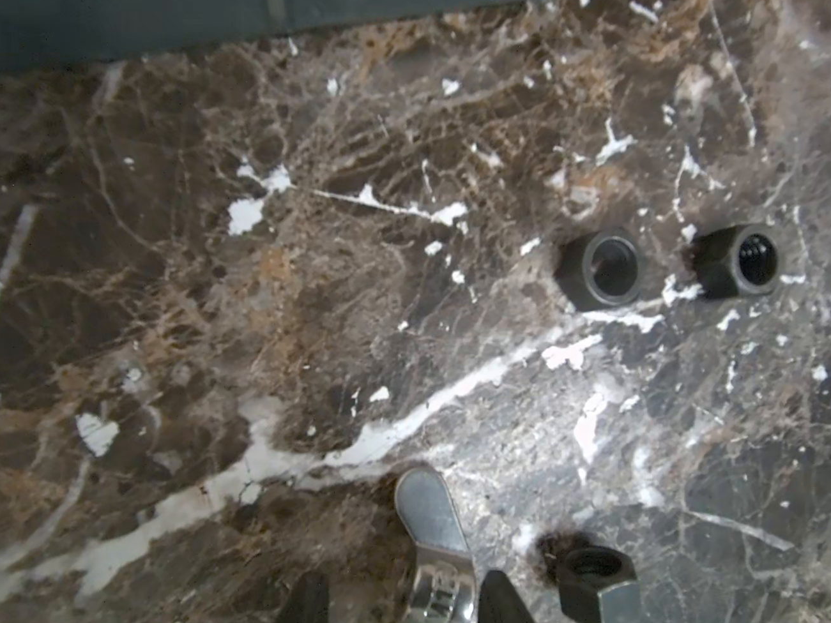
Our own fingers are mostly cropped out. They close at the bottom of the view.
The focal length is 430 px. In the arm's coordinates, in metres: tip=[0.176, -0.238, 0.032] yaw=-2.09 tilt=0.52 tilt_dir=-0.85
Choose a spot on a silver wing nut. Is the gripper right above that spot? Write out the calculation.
Silver wing nut: at (431, 590)
Where the gripper would land: (381, 549)
Error right in the image ≈ 0.011 m
Error up in the image ≈ -0.004 m
Image right, in the arm's axes = (cos(yaw), sin(yaw)) = (cos(-2.09), sin(-2.09)) = (-0.496, -0.868)
Image up, in the arm's axes = (-sin(yaw), cos(yaw)) = (0.868, -0.496)
Move = error right × image right + error up × image up = 0.011 × (-0.496, -0.868) + (-0.004) × (0.868, -0.496) = (-0.009, -0.008) m
Goal = tip + move = (0.176, -0.238) + (-0.009, -0.008) = (0.167, -0.246) m
Length of the move = √((-0.009)² + (-0.008)²) = 0.012 m
Lined up (within 0.02 m)? 0.012 < 0.02, so yes
